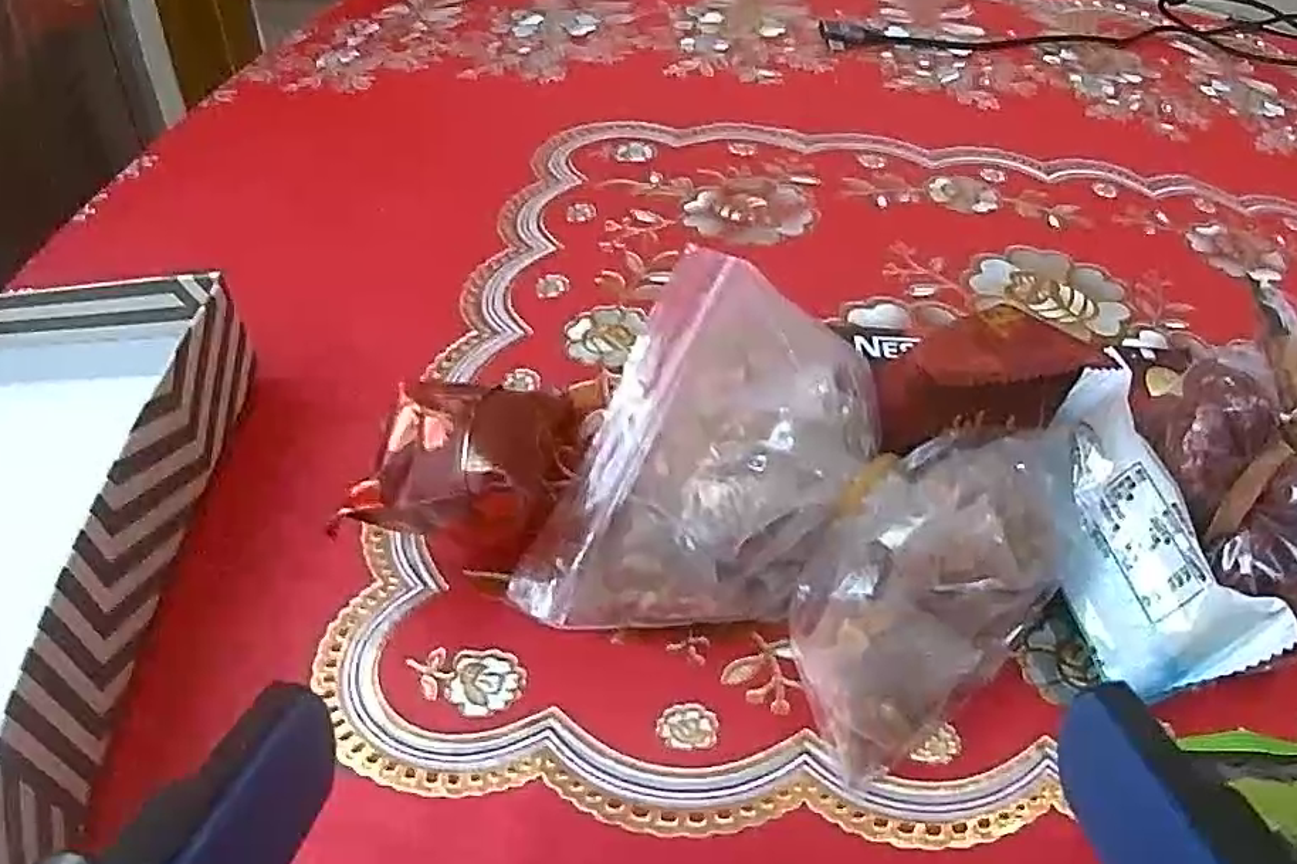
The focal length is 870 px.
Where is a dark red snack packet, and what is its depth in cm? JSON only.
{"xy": [474, 467], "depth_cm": 16.7}
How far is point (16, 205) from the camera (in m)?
0.46
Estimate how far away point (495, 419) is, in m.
0.18
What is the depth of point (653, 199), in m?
0.31
